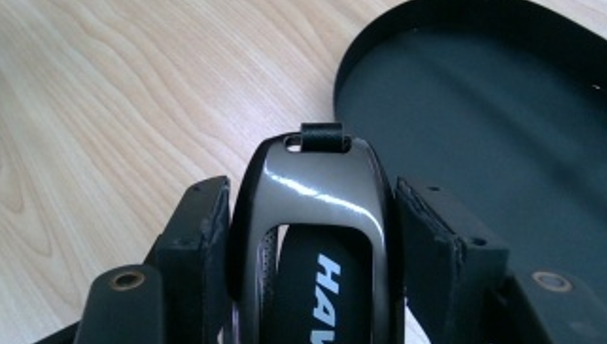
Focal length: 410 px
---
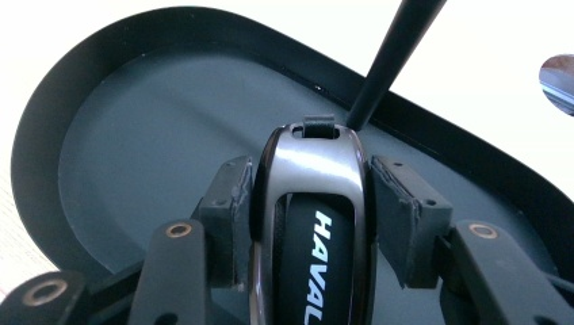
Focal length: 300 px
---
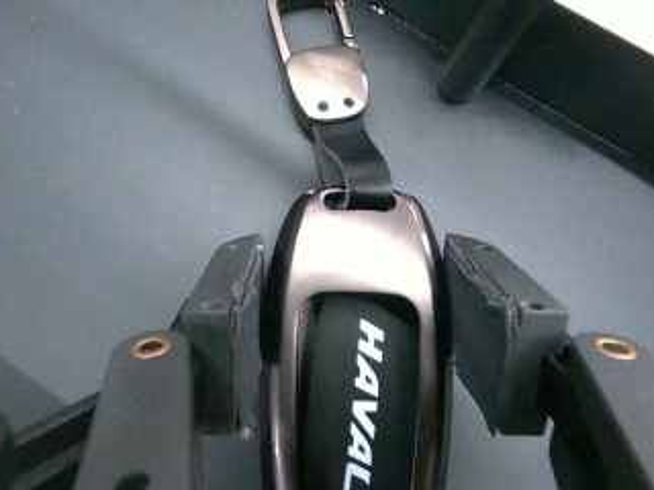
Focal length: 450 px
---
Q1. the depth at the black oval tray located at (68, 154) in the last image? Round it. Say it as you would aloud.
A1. twelve centimetres

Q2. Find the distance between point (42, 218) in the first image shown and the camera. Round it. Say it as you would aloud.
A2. twenty-five centimetres

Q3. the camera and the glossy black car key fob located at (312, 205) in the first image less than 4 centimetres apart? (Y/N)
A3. N

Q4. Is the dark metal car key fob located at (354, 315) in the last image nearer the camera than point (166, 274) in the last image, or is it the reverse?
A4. the dark metal car key fob located at (354, 315) in the last image

